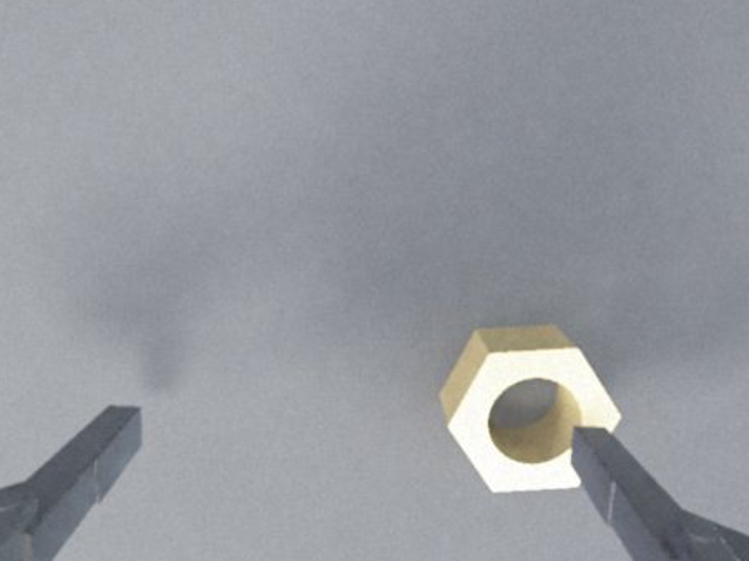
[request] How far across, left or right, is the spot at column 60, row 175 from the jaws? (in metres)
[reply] Left by 0.067 m.
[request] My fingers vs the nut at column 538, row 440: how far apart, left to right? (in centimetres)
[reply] Right by 4.2 cm.
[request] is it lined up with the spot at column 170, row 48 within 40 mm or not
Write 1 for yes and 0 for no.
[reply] 0
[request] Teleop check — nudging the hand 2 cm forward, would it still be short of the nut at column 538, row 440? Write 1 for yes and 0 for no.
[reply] 0
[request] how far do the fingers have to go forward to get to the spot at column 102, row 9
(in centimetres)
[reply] Roughly 1.6 cm.
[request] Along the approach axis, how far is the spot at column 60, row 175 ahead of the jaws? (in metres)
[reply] Roughly 0.016 m.
